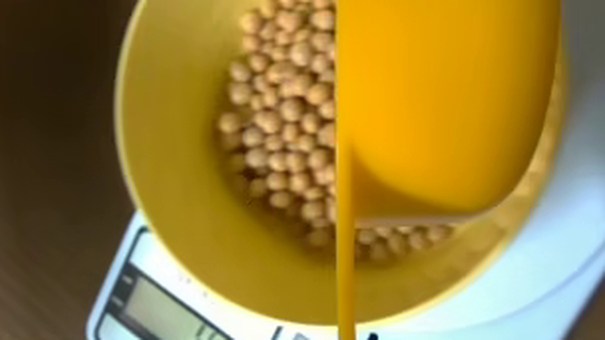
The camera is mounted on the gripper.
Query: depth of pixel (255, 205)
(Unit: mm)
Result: The camera is 206 mm from pixel (255, 205).
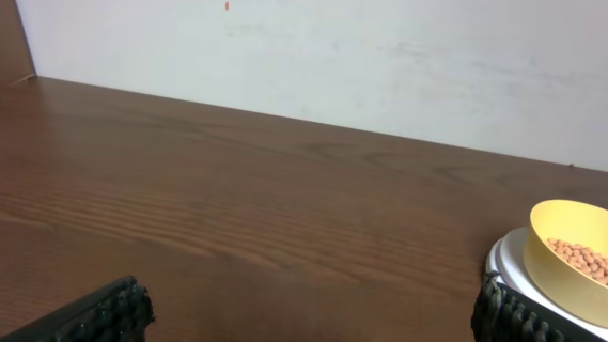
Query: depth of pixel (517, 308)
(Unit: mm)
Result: The camera is 75 mm from pixel (517, 308).
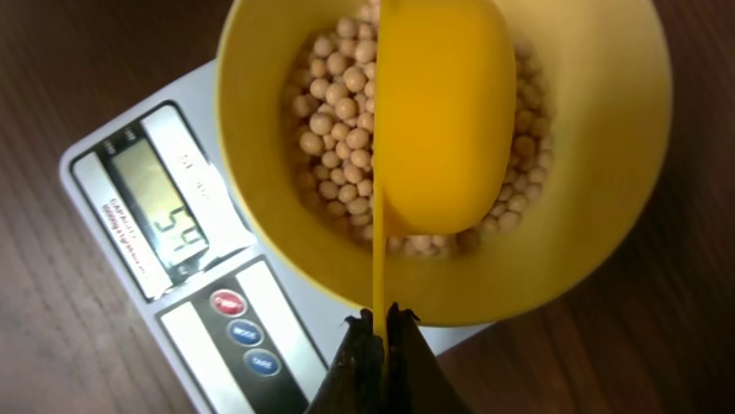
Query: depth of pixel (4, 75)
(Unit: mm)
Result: The camera is 181 mm from pixel (4, 75).
